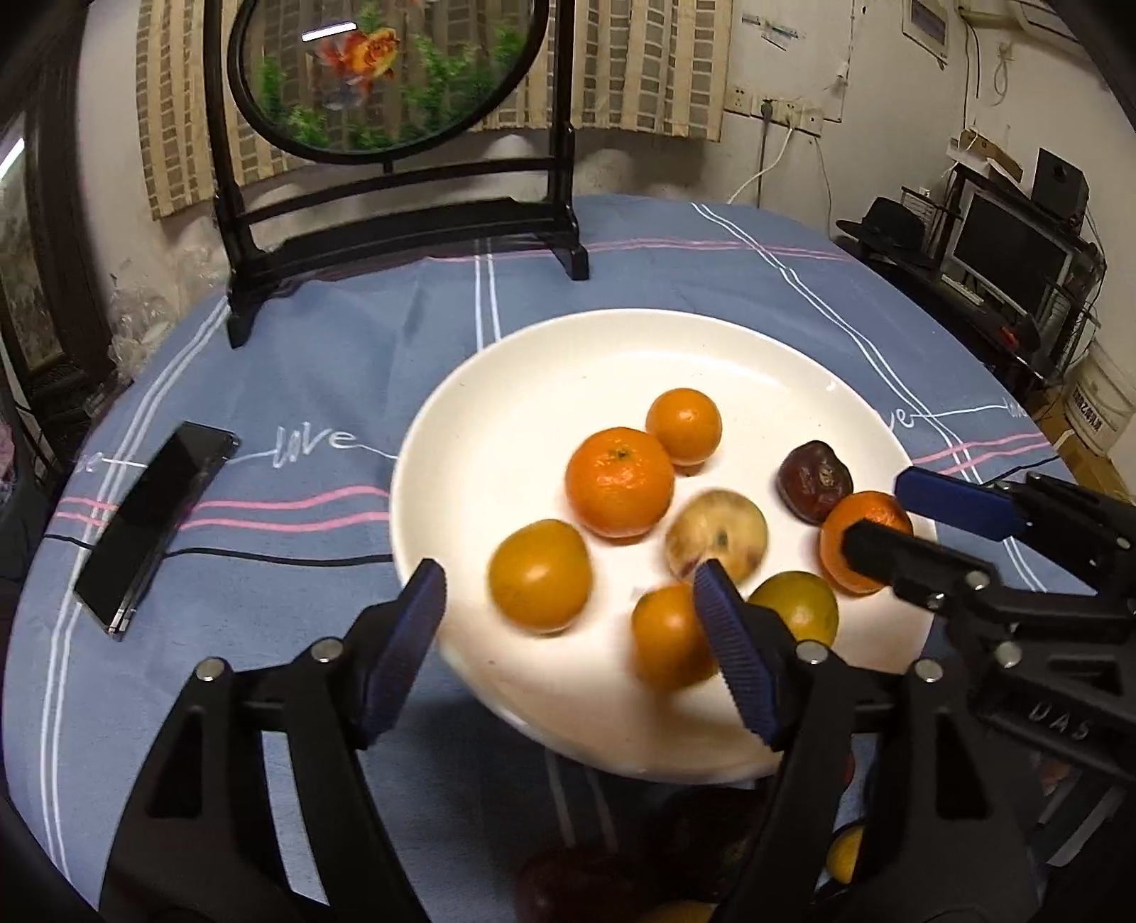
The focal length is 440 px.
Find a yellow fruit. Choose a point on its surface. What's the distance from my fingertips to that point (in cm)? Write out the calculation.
Where the fingertips would meet: at (566, 564), depth ≈ 13.1 cm
Yellow fruit: at (542, 569), depth ≈ 13.7 cm
Forward = object depth − fingertip depth = 13.7 − 13.1 = 0.6 cm
Right of the fingertips ≈ -0.8 cm
Down from the fingertips ≈ 0.3 cm
Distance = √(forward² + right² + down²) = √(0.6² + (-0.8)² + 0.3²) = 1.0 cm
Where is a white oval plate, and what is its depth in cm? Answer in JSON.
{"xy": [487, 450], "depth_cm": 21.1}
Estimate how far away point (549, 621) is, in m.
0.136
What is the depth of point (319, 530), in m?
0.184
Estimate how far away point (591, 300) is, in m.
0.357
